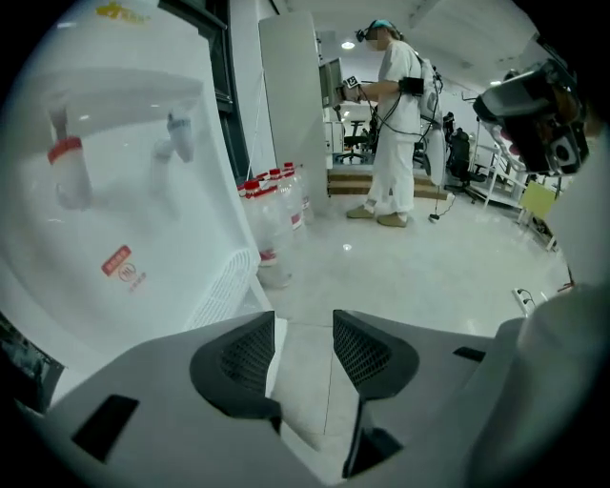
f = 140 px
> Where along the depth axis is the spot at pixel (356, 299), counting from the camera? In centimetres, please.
approx. 66.4 centimetres
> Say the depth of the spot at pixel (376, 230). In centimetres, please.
approx. 117.6 centimetres
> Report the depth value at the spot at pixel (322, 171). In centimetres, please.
approx. 121.7 centimetres
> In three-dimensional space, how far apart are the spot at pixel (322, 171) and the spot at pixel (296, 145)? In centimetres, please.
approx. 32.2 centimetres
